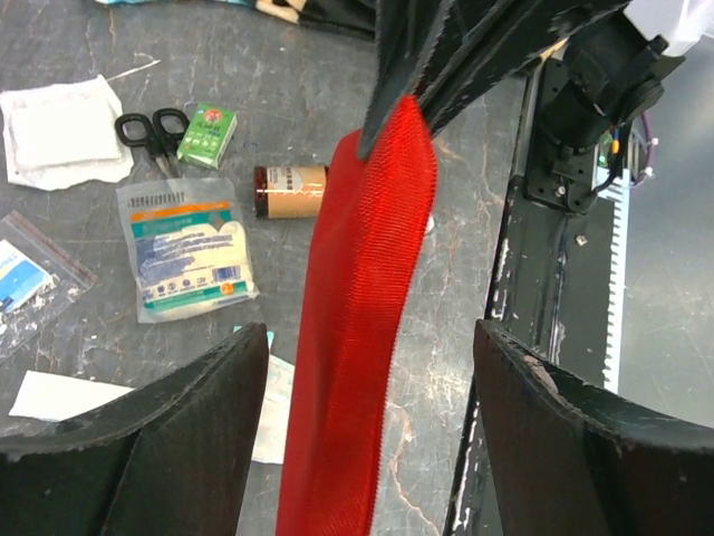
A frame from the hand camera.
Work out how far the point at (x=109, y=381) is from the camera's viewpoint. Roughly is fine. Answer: 365 millimeters
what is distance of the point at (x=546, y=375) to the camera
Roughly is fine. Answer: 95 millimeters
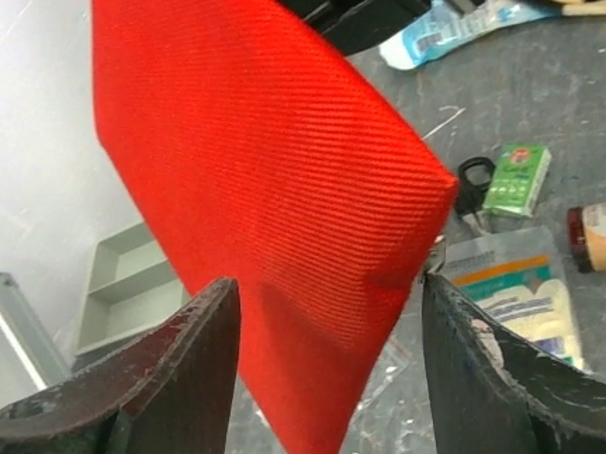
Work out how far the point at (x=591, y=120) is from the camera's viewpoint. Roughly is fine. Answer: 458 millimeters
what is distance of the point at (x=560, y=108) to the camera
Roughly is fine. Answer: 479 millimeters
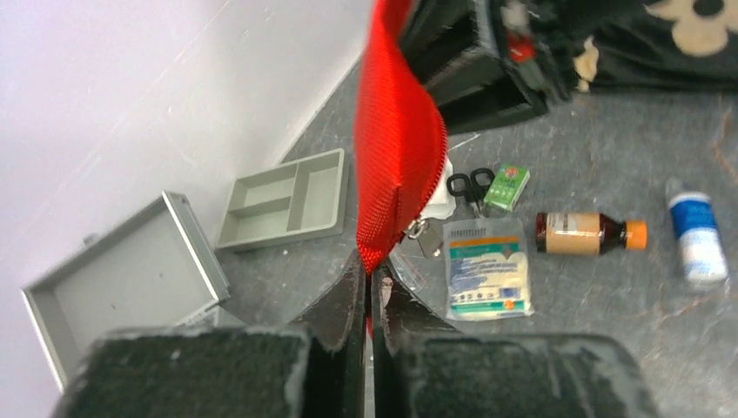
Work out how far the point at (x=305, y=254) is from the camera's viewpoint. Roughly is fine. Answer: 572 millimeters
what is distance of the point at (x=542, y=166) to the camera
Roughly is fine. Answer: 473 millimeters
